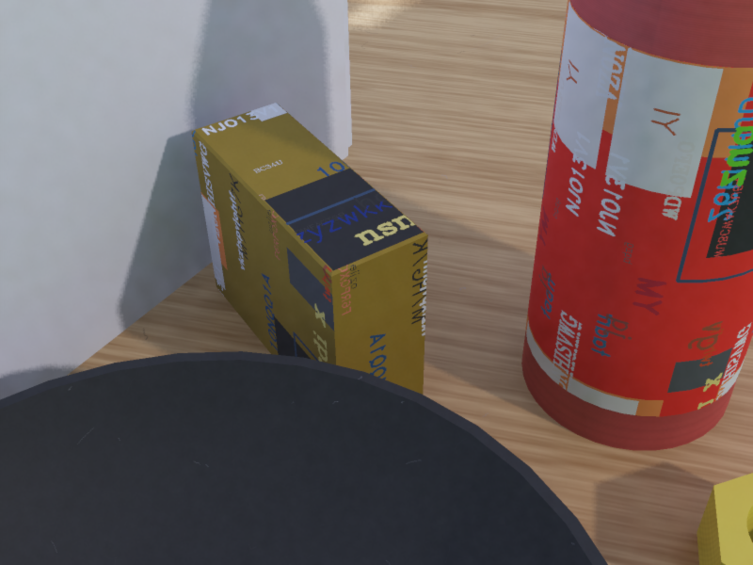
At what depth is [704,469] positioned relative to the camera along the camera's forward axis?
26.7cm

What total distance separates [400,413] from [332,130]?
0.557 ft

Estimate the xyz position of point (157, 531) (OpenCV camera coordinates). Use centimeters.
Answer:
(-5.5, 6.3, 24.0)

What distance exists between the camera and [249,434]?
9.59 inches

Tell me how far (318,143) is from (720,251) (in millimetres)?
118

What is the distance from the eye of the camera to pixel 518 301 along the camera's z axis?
321mm

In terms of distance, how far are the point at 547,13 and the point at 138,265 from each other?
0.909ft

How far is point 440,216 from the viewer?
0.358 metres

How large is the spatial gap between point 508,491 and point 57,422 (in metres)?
0.112

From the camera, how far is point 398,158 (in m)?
0.387

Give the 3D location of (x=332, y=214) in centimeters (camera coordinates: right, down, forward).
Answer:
(-1.2, -1.8, 25.3)

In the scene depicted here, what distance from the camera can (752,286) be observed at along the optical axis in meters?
0.238

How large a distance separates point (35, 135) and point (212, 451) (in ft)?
0.315

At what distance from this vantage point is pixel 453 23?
47.9 centimetres

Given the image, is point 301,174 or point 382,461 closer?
point 382,461

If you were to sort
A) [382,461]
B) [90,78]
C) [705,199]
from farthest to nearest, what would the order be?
1. [90,78]
2. [382,461]
3. [705,199]

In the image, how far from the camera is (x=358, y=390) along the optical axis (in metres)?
0.236

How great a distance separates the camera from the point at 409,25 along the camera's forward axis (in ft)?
1.566

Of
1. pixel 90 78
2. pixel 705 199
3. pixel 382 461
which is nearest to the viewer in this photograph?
pixel 705 199

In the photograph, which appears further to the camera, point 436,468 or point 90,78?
point 90,78

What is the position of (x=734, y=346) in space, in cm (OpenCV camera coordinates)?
(9.5, 1.7, 25.3)

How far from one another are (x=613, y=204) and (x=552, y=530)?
0.077 m
